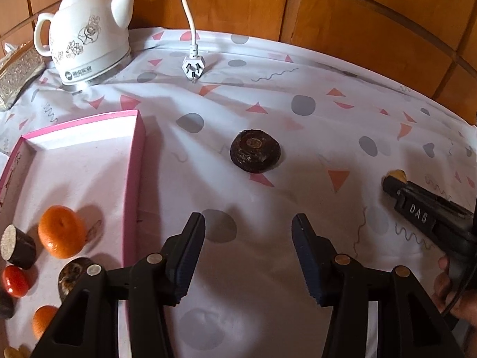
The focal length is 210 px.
the dark brown round fruit z distance from camera (cm): 18
the dark brown round fruit real width (cm): 4
foreground pick, the pink box vs the white teapot-style kettle: pink box
